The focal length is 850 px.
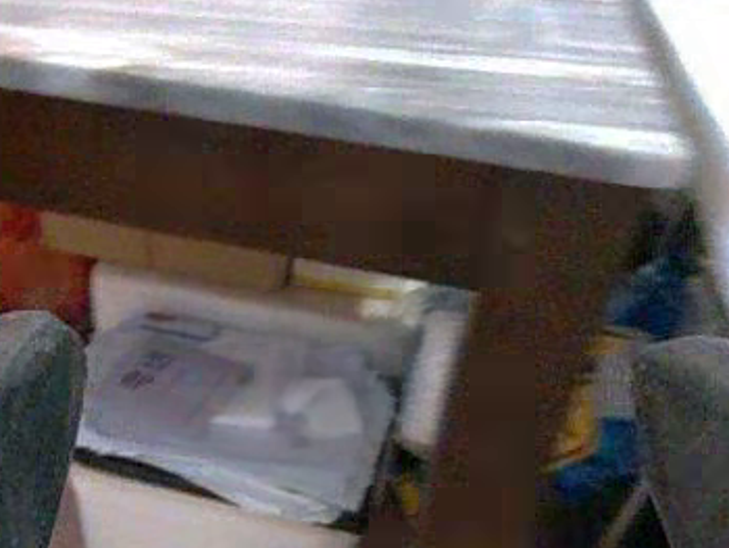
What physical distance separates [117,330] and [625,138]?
2.326 ft

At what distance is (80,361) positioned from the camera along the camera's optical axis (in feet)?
0.319

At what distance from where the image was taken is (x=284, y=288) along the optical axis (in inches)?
39.24

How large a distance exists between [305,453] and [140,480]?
164 millimetres

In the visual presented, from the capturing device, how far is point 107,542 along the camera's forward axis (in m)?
0.883

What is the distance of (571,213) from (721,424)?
29.1 centimetres

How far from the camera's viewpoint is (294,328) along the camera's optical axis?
96.7cm

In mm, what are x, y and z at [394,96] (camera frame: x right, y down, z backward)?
(11, -72, -353)

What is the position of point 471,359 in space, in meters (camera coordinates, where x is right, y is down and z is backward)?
(0.052, 0.042, -0.423)

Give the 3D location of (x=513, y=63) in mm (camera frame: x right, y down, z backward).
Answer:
(68, -98, -409)

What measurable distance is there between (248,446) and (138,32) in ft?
1.633

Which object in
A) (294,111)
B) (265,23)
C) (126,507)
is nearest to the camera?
(294,111)

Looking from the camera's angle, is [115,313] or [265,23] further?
[115,313]

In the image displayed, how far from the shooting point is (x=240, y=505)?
0.789 meters

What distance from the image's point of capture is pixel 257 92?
347 millimetres

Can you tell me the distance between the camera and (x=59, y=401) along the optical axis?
8.9 centimetres

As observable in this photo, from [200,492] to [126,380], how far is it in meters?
0.148

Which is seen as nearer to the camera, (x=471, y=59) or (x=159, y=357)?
(x=471, y=59)

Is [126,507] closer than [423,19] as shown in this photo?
No

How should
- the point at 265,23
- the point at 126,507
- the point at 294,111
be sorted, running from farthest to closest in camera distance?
the point at 126,507, the point at 265,23, the point at 294,111

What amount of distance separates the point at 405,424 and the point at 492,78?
0.564m

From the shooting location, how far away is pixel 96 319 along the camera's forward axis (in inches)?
39.76

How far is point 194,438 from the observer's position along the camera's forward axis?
80.5 cm
